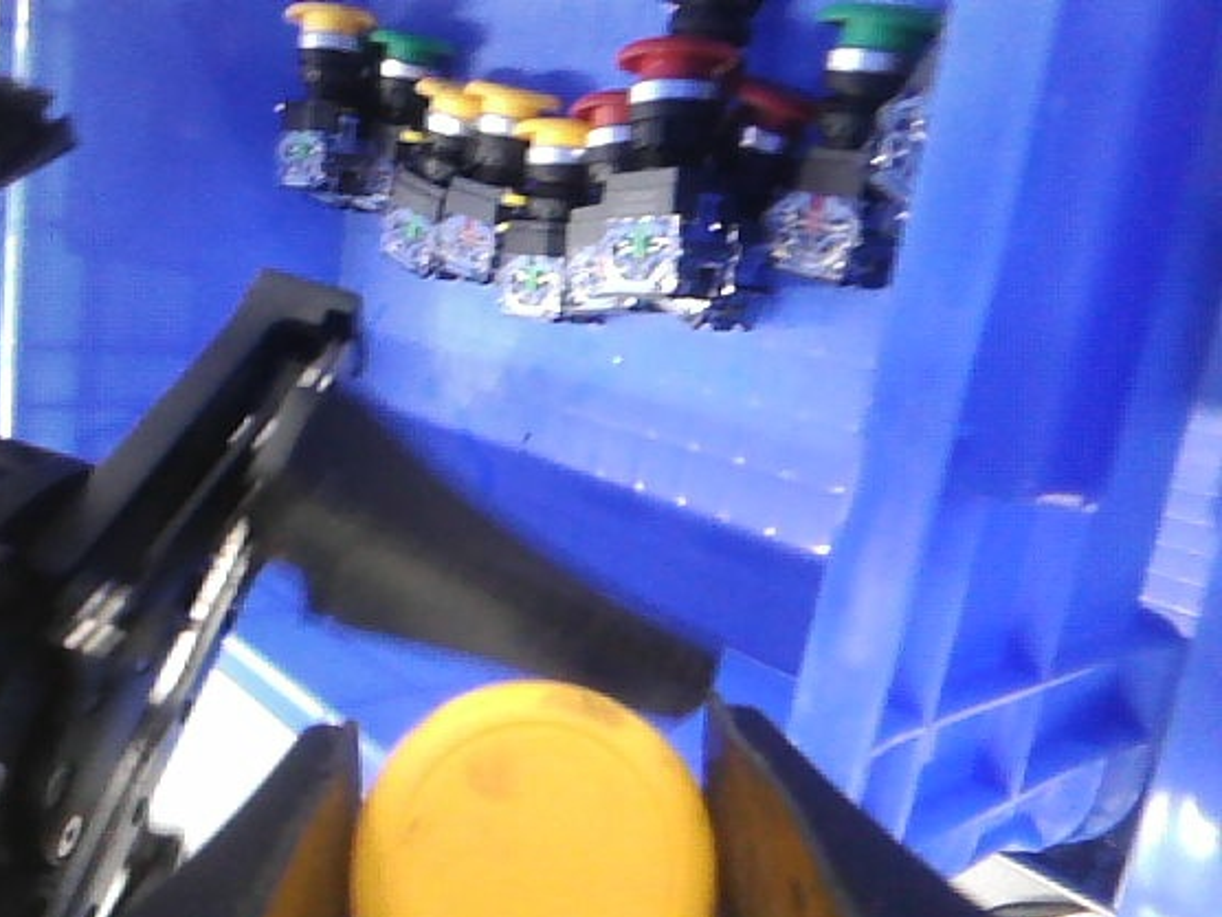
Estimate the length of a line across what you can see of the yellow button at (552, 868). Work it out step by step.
True size ≈ 2.8 cm
Edge pixels: (352, 868), (715, 868)
Size in the image = 715 - 352 = 363 px
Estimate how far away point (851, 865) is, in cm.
7.7
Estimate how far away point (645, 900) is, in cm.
9.4
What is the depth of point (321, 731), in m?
0.10
